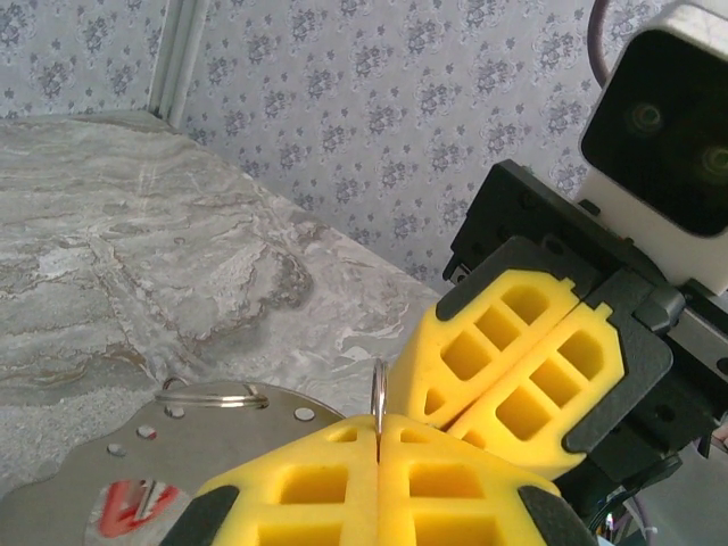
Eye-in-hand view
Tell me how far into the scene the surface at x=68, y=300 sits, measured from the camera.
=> Around 36.9 centimetres.
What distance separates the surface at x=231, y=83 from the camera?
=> Around 75.2 centimetres.
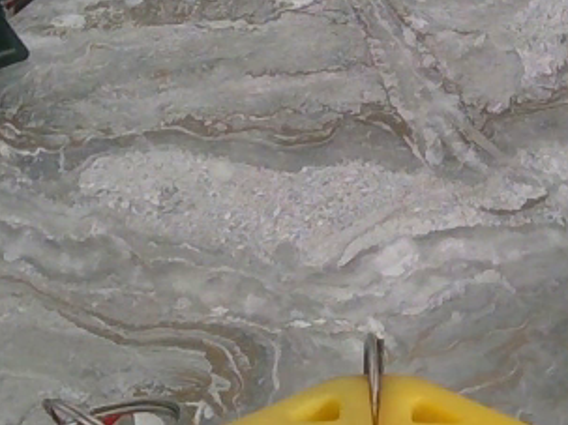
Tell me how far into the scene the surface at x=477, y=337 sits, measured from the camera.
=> Around 31.3 centimetres.
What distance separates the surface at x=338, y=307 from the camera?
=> Around 31.7 centimetres.
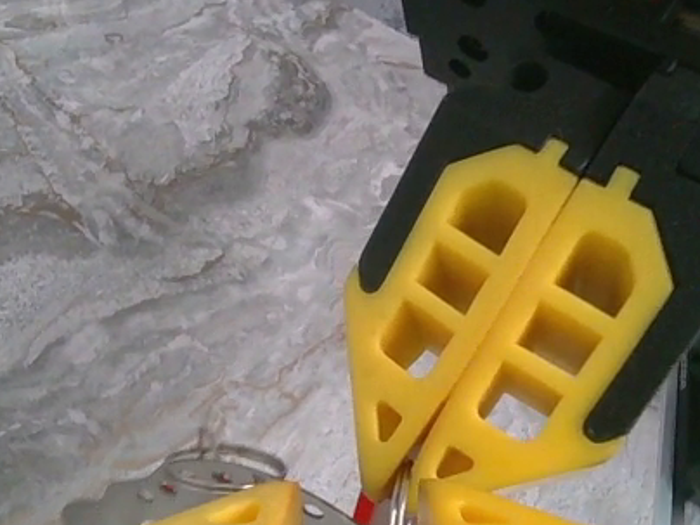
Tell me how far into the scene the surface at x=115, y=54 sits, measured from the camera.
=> Around 46.3 centimetres.
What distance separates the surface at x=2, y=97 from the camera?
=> Around 39.8 centimetres.
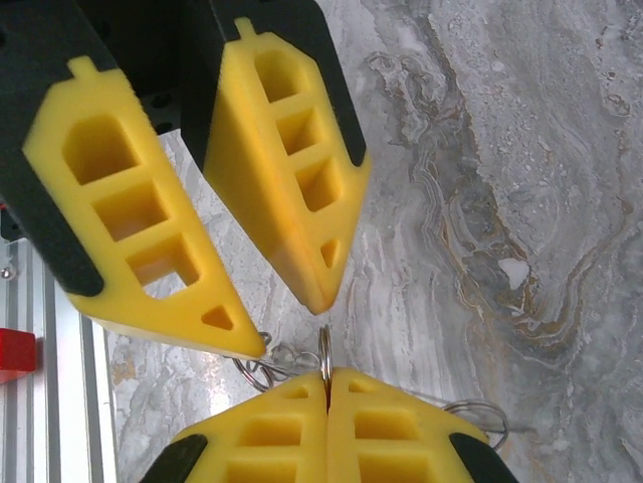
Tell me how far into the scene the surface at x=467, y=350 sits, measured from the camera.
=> Around 24.9 centimetres.
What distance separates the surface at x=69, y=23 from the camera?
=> Around 6.7 centimetres.
